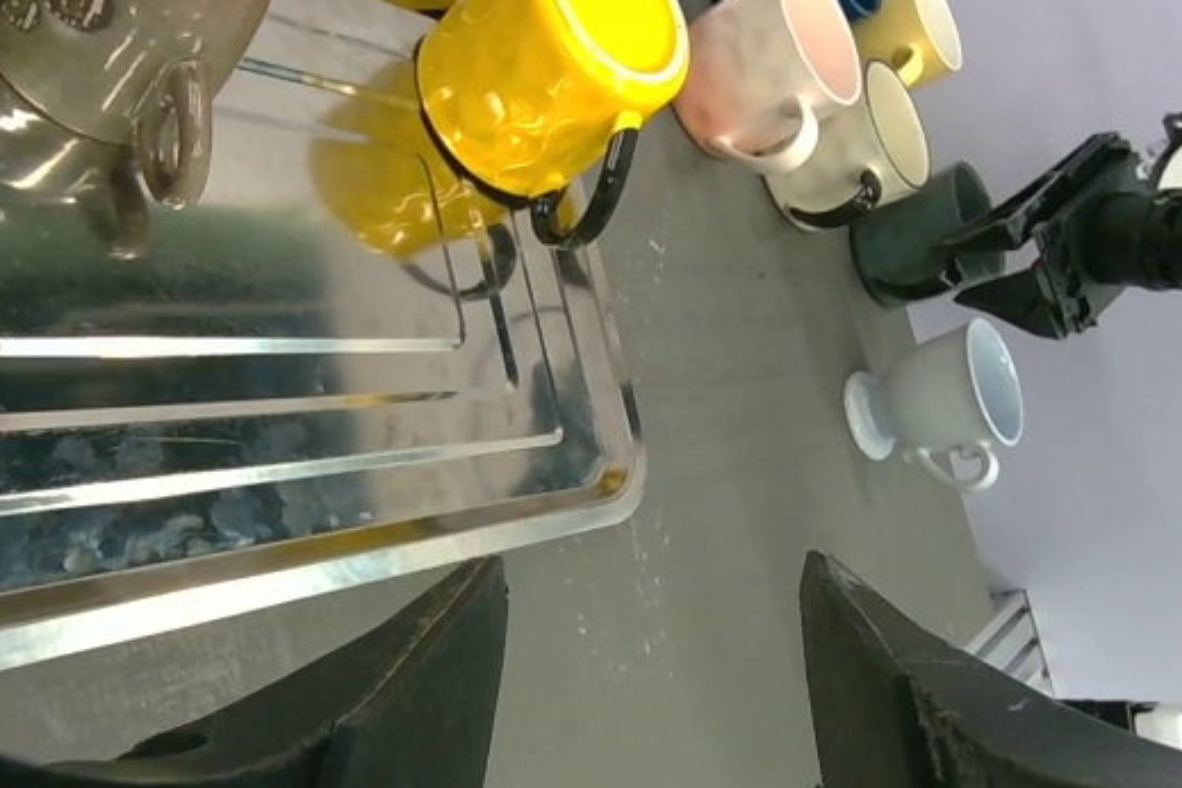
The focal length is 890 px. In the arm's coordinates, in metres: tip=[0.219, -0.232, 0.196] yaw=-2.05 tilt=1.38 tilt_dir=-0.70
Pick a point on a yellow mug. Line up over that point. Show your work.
Yellow mug: pixel (545, 69)
Spot straight below the gripper: (195, 692)
Error right in the picture ≈ 0.050 m
Error up in the picture ≈ 0.229 m
Picture right, in the arm's axes = (cos(yaw), sin(yaw)) = (cos(-2.05), sin(-2.05)) = (-0.461, -0.887)
Picture up, in the arm's axes = (-sin(yaw), cos(yaw)) = (0.887, -0.461)
Move = error right · picture right + error up · picture up = 0.050 · (-0.461, -0.887) + 0.229 · (0.887, -0.461) = (0.180, -0.150) m
Goal = tip + move = (0.219, -0.232) + (0.180, -0.150) = (0.399, -0.382) m
Length of the move = √(0.180² + (-0.150)²) = 0.234 m
Lined up before the move (within 0.02 m)? 0.234 ≥ 0.02, so no
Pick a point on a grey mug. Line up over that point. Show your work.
Grey mug: pixel (119, 19)
Spot straight below the gripper: (195, 692)
Error right in the picture ≈ -0.077 m
Error up in the picture ≈ 0.166 m
Picture right, in the arm's axes = (cos(yaw), sin(yaw)) = (cos(-2.05), sin(-2.05)) = (-0.461, -0.887)
Picture up, in the arm's axes = (-sin(yaw), cos(yaw)) = (0.887, -0.461)
Move = error right · picture right + error up · picture up = -0.077 · (-0.461, -0.887) + 0.166 · (0.887, -0.461) = (0.183, -0.008) m
Goal = tip + move = (0.219, -0.232) + (0.183, -0.008) = (0.402, -0.240) m
Length of the move = √(0.183² + (-0.008)²) = 0.183 m
Lined up before the move (within 0.02 m)? 0.183 ≥ 0.02, so no
